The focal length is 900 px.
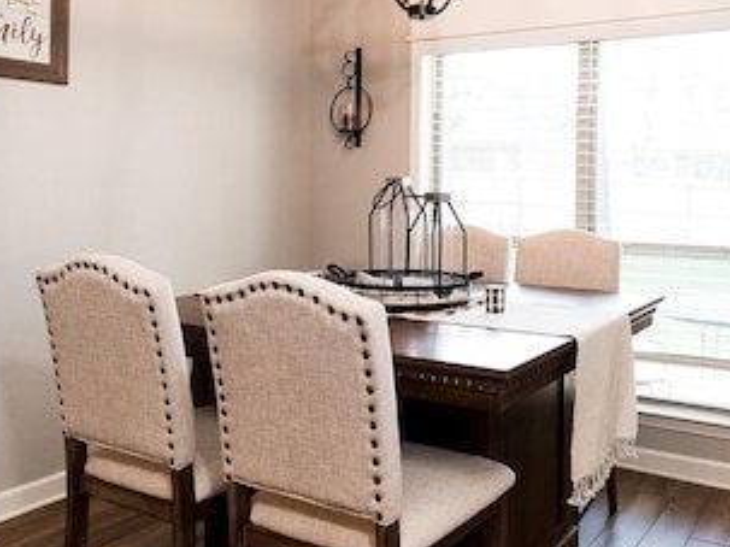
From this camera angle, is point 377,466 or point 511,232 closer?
point 377,466

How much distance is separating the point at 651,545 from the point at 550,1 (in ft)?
7.92

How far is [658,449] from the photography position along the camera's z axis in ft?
13.3

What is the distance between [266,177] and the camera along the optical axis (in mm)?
4659

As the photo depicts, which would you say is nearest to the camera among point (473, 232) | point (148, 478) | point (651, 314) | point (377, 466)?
point (377, 466)

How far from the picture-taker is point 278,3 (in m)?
4.70

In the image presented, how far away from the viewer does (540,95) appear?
4.31 m

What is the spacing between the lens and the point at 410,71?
4622 mm

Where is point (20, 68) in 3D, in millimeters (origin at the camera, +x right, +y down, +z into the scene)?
(-1285, -760, 3312)

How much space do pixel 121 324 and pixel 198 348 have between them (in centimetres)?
60

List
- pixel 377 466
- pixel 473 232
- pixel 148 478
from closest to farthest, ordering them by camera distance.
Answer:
pixel 377 466 < pixel 148 478 < pixel 473 232

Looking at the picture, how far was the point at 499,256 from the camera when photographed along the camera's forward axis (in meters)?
3.88

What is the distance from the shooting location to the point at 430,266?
3.36m

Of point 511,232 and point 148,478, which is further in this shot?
point 511,232

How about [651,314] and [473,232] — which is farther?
[473,232]

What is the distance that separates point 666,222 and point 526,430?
1.86m

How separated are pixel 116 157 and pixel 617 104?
87.2 inches

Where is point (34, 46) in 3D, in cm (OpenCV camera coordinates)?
(-125, -85, 337)

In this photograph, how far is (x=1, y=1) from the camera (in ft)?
10.6

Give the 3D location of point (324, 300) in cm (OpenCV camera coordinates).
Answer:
(-8, 5, 166)

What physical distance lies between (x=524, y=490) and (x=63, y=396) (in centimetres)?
128

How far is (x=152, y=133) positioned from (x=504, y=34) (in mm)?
1716

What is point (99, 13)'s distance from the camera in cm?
365
